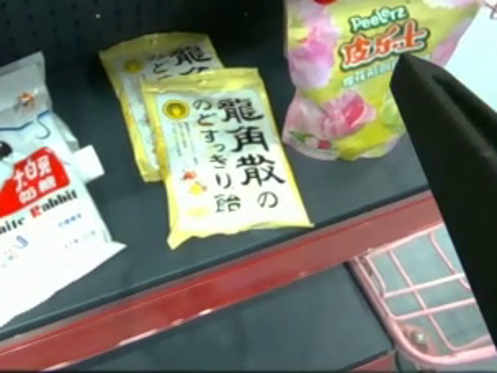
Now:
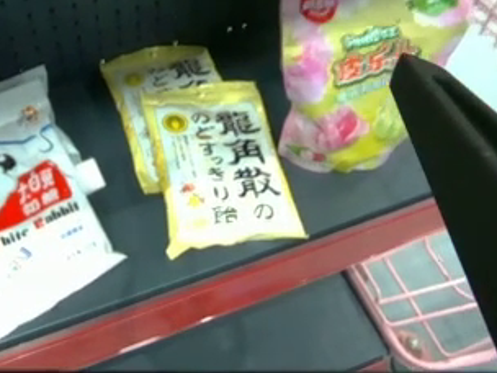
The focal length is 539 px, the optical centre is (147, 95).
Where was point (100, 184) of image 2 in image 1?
[99, 171]
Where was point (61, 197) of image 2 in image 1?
[58, 184]
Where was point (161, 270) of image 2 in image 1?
[161, 260]
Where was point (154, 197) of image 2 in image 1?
[154, 185]
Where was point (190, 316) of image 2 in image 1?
[189, 308]
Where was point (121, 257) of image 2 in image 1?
[120, 246]
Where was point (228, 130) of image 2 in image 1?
[230, 116]
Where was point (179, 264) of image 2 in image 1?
[179, 253]
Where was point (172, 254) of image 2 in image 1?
[173, 243]
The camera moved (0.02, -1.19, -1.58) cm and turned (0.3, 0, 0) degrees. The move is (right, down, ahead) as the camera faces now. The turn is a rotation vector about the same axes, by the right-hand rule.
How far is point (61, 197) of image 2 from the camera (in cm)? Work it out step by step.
Match in image 1: (58, 184)
Lens distortion: small
Corrected for the turn = (58, 184) rotated by (-0.3, 0, 0) degrees = (58, 187)
Disparity in y = 187 - 197 = -10 px
Pixels from centre = 187 - 95 = 92 px
Depth = (focal length × move down - pixels from centre × move ahead) / disparity = (539 × (-1.19) - 92 × (-1.58)) / (-10) = (-641.41 - (-145.36)) / (-10) = -496.05 / (-10) = 49.6 cm
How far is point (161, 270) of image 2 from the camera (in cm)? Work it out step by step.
Match in image 1: (161, 260)
Lens distortion: small
Corrected for the turn = (161, 260) rotated by (-0.3, 0, 0) degrees = (161, 263)
Disparity in y = 263 - 270 = -7 px, too small to triangulate
Depth ≈ 49.2 cm
